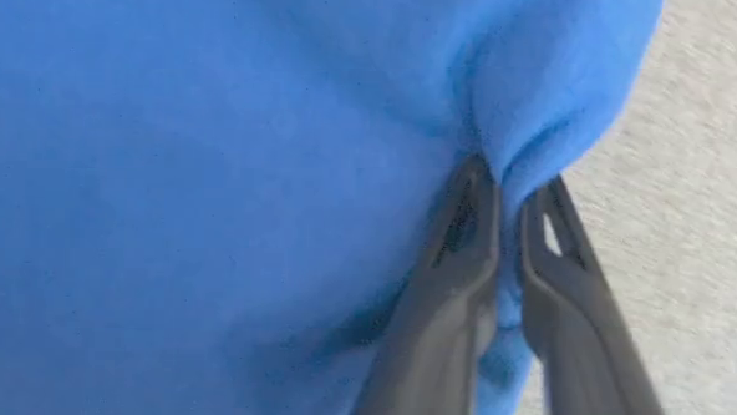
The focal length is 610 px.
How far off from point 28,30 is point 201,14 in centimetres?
2.5

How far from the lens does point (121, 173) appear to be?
0.107 m

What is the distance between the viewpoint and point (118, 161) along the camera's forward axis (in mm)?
107

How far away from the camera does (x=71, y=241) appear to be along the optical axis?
0.353 feet

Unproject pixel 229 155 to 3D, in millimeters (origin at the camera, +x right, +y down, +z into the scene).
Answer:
(-21, -9, 102)

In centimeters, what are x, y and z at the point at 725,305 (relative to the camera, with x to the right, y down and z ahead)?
(10.1, 2.9, 16.6)

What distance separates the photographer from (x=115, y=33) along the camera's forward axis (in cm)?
10.1

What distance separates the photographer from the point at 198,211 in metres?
0.105

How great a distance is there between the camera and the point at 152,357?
0.109 metres

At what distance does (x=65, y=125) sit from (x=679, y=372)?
0.521 feet

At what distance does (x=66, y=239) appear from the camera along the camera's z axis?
0.353 ft

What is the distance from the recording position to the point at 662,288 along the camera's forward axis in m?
0.159

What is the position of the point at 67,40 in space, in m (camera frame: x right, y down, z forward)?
(-0.046, -0.026, 0.101)

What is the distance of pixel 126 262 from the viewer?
0.109m
